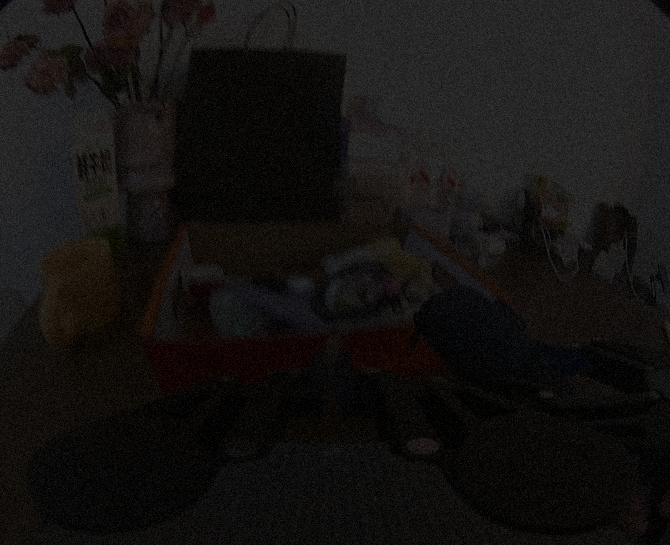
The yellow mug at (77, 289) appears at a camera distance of 23.7 cm.
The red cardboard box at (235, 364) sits 20.7 cm from the camera.
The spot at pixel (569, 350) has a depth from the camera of 16.1 cm.
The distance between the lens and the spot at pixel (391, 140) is 47.4 cm.
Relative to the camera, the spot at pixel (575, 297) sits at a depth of 47.5 cm.
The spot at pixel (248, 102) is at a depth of 41.5 cm.
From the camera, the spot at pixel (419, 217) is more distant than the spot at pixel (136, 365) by 31.3 cm.
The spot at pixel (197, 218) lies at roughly 48.2 cm from the camera.
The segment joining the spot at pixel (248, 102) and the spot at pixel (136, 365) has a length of 39.8 cm.
